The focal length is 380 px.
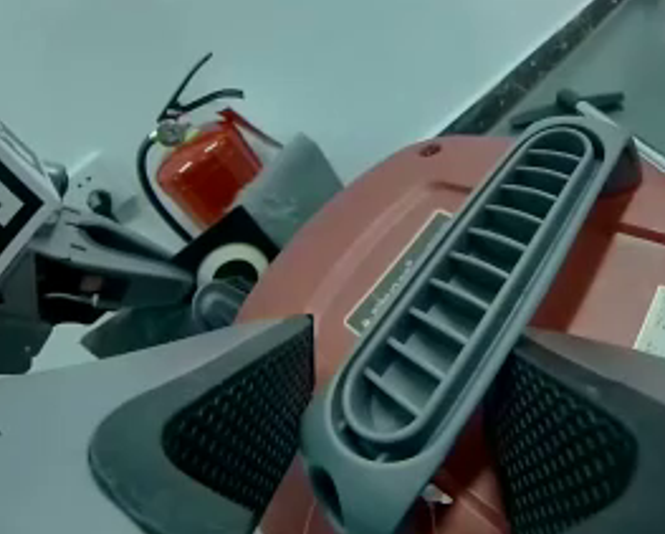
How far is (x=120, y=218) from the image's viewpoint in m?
0.563

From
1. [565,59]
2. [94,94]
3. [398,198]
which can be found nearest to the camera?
[398,198]

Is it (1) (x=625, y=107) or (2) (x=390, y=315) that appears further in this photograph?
(1) (x=625, y=107)

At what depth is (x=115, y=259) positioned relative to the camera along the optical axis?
258 mm

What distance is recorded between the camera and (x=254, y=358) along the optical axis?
8.6cm

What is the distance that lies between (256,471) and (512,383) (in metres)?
0.062

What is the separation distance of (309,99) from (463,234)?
582 millimetres

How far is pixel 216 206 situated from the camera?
1.624 ft

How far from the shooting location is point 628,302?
0.099 metres

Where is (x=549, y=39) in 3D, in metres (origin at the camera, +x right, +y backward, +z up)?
(0.565, -0.763, 0.565)

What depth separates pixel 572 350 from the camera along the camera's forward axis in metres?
0.075

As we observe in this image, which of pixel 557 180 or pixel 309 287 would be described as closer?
pixel 557 180

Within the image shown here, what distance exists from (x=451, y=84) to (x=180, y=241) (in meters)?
0.608

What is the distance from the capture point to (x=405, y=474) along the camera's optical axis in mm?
78

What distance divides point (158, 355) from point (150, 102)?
0.540 metres

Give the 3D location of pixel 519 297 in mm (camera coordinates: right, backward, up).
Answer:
(43, -86, -9)

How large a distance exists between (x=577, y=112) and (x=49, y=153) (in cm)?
91.7

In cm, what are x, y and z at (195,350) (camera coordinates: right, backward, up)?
(-2.9, -8.6, -1.9)

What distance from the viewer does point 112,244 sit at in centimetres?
29.6

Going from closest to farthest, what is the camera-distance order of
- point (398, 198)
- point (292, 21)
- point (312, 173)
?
point (398, 198)
point (312, 173)
point (292, 21)

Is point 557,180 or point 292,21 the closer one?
point 557,180

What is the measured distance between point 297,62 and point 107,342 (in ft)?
1.585

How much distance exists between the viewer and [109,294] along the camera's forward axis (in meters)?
0.258
